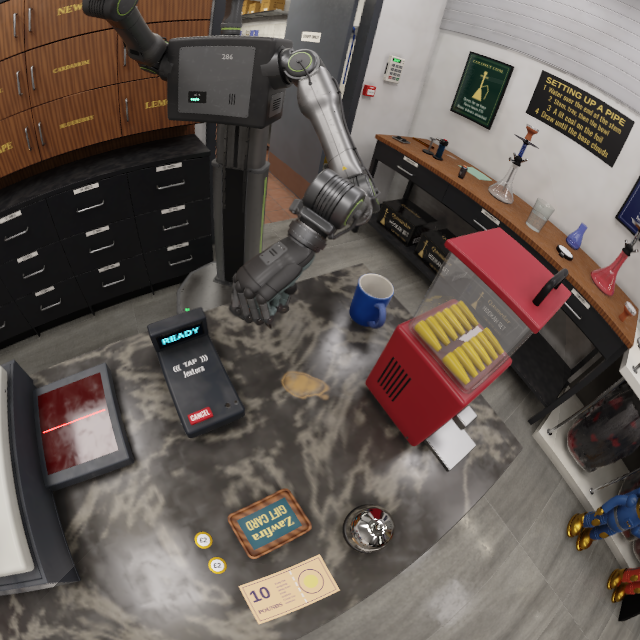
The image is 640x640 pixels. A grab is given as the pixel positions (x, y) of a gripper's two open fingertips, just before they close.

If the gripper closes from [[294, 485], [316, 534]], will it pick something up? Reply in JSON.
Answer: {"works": false, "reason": "slips"}

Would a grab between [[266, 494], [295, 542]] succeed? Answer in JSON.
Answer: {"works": true}

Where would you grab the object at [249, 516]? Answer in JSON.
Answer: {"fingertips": [[255, 499], [278, 550]]}

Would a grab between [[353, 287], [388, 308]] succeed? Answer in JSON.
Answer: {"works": true}

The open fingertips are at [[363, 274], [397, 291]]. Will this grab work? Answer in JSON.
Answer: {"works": false, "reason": "slips"}

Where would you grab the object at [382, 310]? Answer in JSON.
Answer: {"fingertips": [[353, 288], [389, 307]]}

